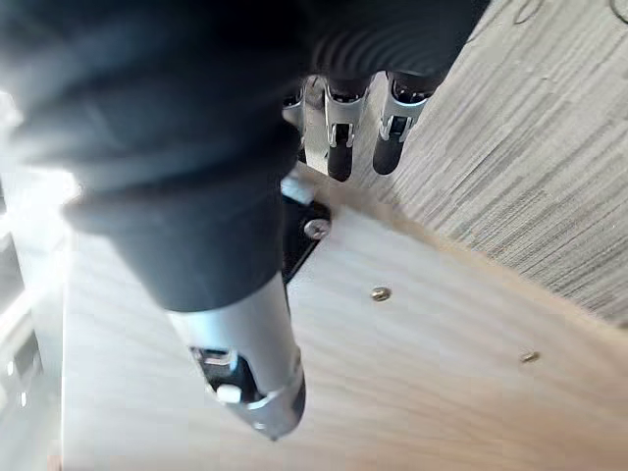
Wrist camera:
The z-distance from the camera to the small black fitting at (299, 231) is 13 centimetres.
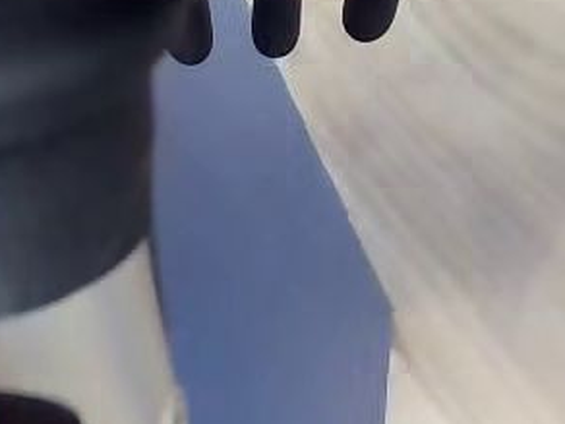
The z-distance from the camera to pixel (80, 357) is 6 centimetres.
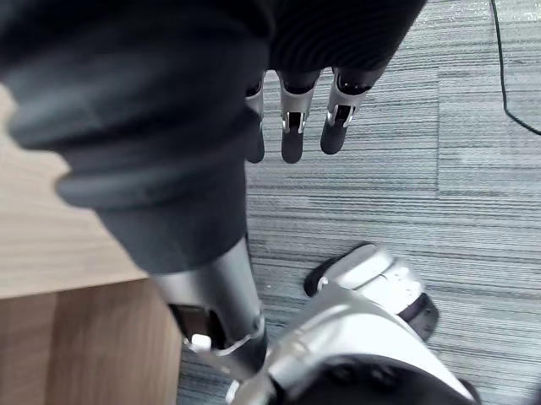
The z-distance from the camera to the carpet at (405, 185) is 58 centimetres.
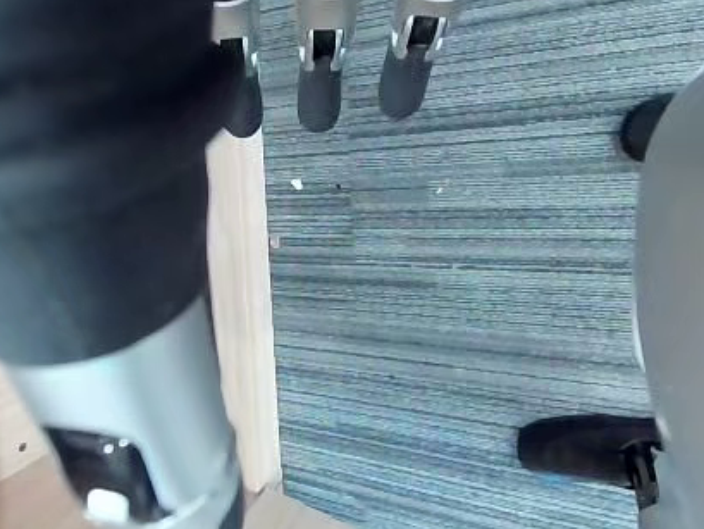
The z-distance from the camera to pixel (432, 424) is 68 centimetres.
